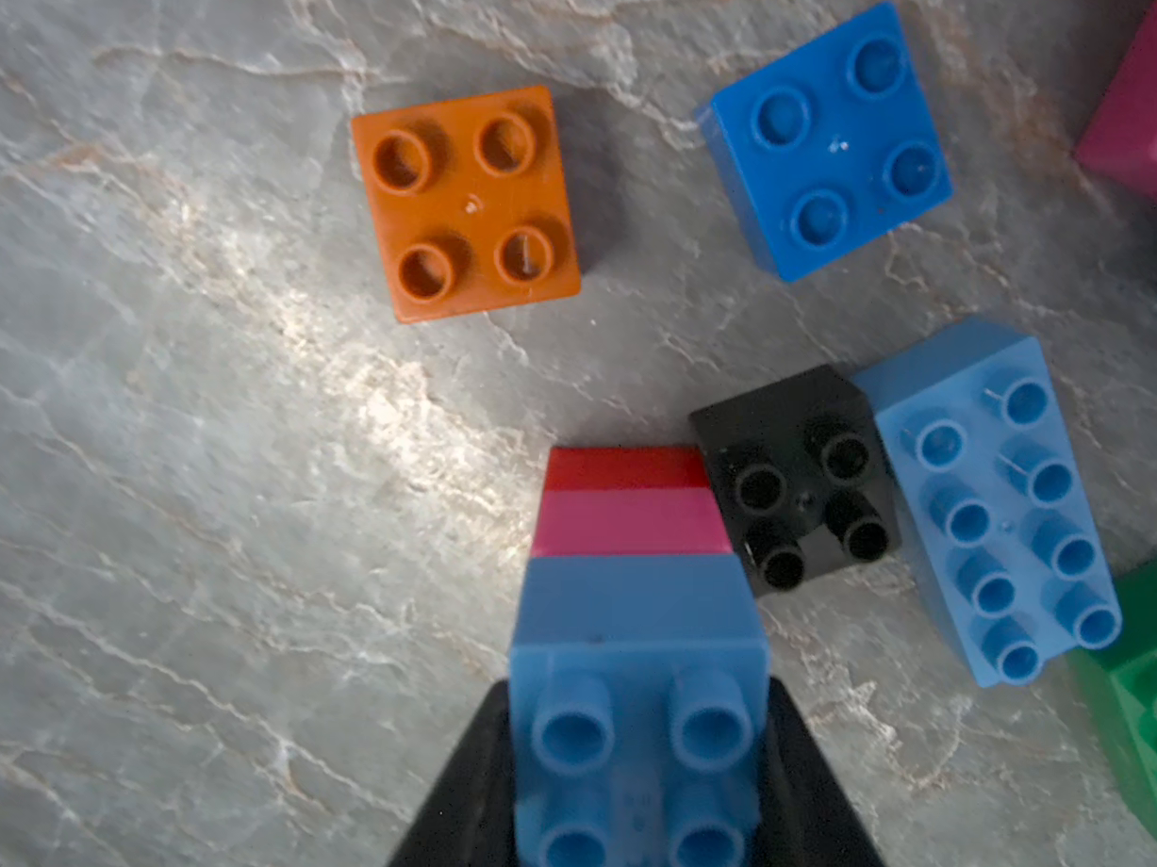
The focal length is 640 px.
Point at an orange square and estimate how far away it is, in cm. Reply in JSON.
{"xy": [462, 168], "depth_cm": 10.0}
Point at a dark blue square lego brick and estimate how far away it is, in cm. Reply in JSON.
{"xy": [820, 132], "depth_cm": 10.2}
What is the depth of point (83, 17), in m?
0.11
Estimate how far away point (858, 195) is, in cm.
10.6
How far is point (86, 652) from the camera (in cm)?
14.0
